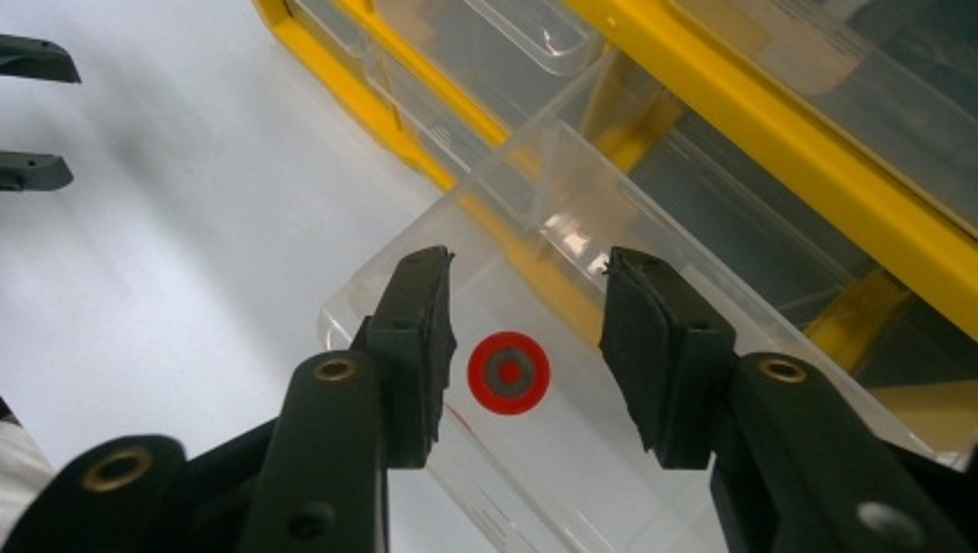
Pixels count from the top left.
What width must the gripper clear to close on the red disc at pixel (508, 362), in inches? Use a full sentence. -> The red disc at pixel (508, 362) measures 1.1in across.
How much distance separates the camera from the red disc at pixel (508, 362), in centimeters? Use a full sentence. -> Measured from the camera, the red disc at pixel (508, 362) is 17.8cm away.
